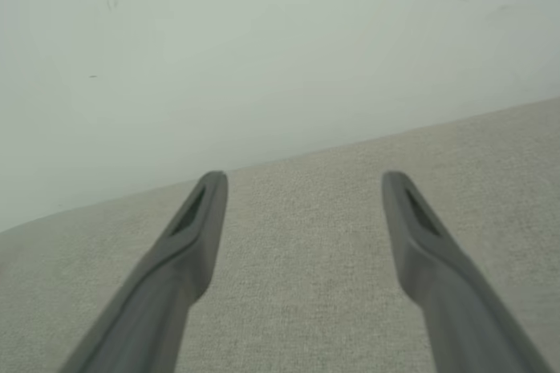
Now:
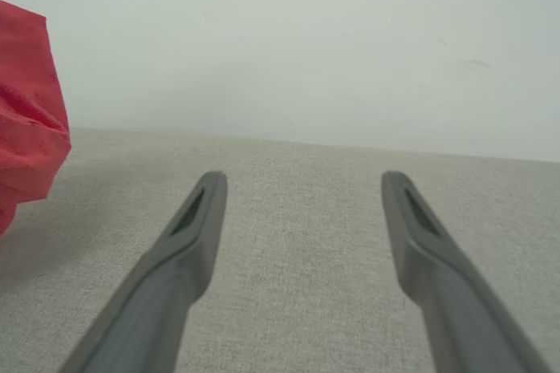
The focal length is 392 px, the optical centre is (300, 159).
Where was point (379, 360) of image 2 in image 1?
hidden
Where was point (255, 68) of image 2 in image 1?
[286, 87]
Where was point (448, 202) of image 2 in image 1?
[512, 156]
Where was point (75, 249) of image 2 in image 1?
hidden
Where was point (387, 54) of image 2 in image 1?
[408, 31]
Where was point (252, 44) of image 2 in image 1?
[277, 66]
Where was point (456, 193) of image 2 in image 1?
[518, 145]
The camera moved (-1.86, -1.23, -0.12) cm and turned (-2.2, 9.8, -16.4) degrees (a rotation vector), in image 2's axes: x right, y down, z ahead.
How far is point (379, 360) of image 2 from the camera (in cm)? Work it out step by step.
Same point in image 1: hidden, so can't triangulate
Depth by eye: about 23.1 cm
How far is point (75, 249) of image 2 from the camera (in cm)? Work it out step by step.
Same point in image 1: hidden, so can't triangulate
Depth by eye: about 30.7 cm
